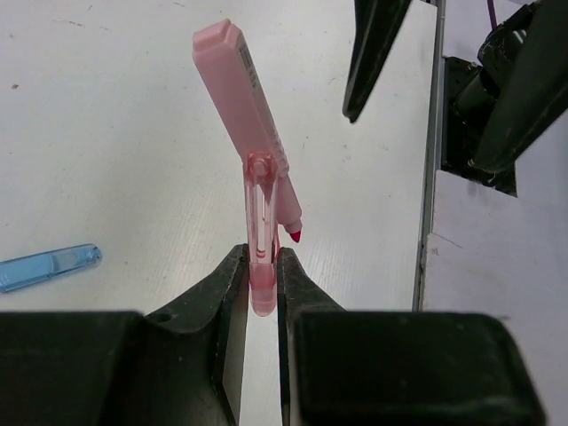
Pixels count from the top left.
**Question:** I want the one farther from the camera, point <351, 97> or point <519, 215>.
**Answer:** point <519, 215>

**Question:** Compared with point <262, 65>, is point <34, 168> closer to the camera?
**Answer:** yes

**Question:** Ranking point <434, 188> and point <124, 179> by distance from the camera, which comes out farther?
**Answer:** point <434, 188>

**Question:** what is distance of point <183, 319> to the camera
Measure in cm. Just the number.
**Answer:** 7.3

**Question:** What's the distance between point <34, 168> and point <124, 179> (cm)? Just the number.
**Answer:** 8.8

